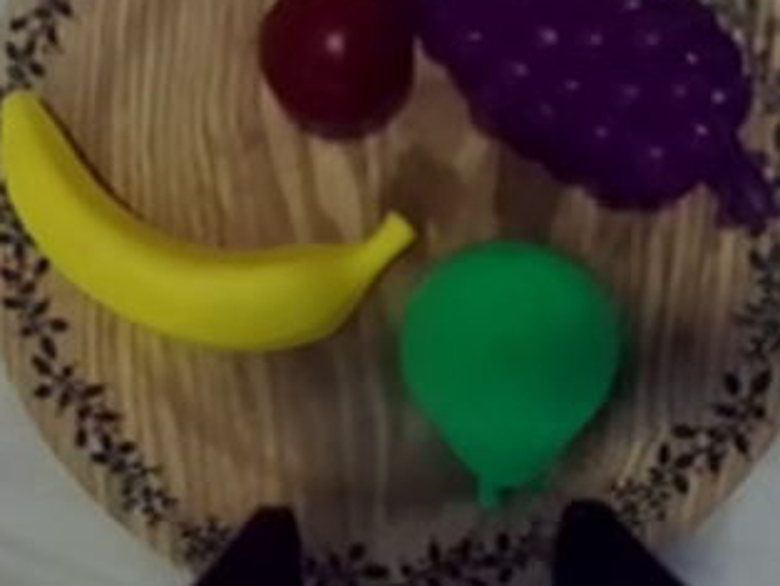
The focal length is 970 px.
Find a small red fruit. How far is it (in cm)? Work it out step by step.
Position in the image: (334, 45)
Edge pixels: (260, 46), (410, 65)
Span in the image = √((410 − 260)² + (65 − 46)²) = 151 px
Real span ≈ 5.0 cm
Depth = focal length × real span ÷ span in the image = 970 × 5.0 ÷ 151 = 32.1 cm
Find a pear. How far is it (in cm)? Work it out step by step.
Position in the image: (510, 361)
Edge pixels: (449, 256), (572, 440)
Span in the image = √((572 − 449)² + (440 − 256)²) = 221 px
Real span ≈ 7.1 cm
Depth = focal length × real span ÷ span in the image = 970 × 7.1 ÷ 221 = 31.2 cm
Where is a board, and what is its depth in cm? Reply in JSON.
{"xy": [152, 137], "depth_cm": 35.1}
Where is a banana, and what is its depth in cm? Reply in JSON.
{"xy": [177, 269], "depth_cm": 32.2}
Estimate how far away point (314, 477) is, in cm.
36.3
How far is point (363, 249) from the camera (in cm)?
33.4
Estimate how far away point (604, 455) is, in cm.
34.4
